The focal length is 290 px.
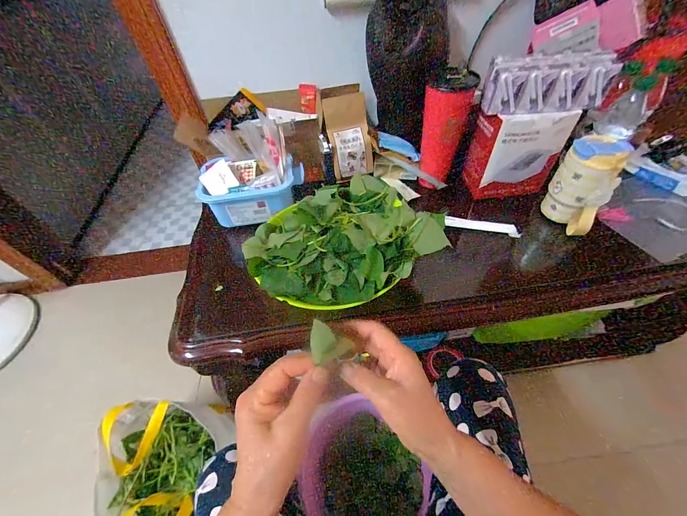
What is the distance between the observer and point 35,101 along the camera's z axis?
448mm

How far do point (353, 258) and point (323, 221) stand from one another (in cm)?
8.1

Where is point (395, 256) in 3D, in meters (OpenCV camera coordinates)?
(0.077, -0.002, 0.443)

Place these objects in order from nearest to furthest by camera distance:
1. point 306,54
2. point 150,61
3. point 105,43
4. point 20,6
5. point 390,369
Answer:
point 390,369 → point 20,6 → point 105,43 → point 150,61 → point 306,54

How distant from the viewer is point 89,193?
510 millimetres

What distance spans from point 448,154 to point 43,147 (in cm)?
73.1

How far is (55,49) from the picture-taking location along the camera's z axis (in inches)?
18.78

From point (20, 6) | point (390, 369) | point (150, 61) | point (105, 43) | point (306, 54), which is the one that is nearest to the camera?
point (390, 369)

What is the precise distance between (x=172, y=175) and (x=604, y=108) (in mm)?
905

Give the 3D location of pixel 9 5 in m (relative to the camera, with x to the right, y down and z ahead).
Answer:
(-0.480, -0.362, 0.424)

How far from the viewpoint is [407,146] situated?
2.295 feet

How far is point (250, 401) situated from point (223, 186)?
1.548ft

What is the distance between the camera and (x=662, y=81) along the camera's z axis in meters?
0.577

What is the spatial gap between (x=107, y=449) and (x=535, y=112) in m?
1.094

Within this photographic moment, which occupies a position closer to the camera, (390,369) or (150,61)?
(390,369)

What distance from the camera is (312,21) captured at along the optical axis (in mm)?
723

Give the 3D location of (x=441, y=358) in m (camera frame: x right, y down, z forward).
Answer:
(0.171, 0.175, 0.513)

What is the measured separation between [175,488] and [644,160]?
126.8cm

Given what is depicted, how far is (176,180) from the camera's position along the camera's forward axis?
641 mm

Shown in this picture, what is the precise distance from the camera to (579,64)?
19.28 inches

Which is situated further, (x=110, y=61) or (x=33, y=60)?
(x=110, y=61)

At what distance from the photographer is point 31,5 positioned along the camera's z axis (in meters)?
0.447

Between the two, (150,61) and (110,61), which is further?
(150,61)
